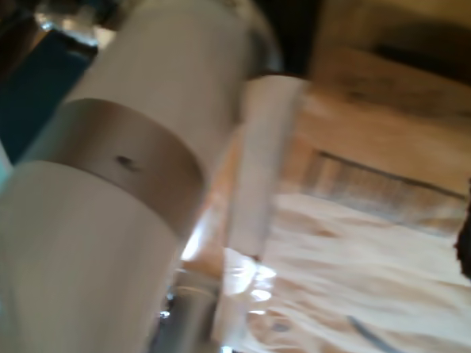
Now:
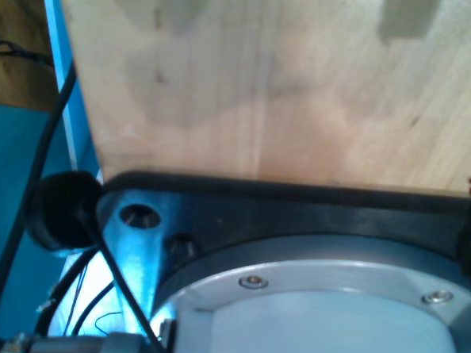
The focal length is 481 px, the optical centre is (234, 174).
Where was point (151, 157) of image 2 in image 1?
out of view
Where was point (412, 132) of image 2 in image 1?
out of view
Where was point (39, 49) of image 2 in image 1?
out of view
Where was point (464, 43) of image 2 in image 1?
out of view
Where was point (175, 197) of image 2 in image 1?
out of view
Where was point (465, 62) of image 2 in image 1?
out of view
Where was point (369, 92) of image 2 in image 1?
out of view
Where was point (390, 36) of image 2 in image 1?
out of view
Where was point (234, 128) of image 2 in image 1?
out of view
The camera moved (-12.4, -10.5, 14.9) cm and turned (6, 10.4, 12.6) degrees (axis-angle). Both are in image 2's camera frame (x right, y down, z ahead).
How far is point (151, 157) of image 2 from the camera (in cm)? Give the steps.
Same point in image 1: out of view, so can't triangulate
Depth ≈ 12.9 cm
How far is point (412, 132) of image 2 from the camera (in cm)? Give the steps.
Same point in image 1: out of view, so can't triangulate
Depth ≈ 11.7 cm
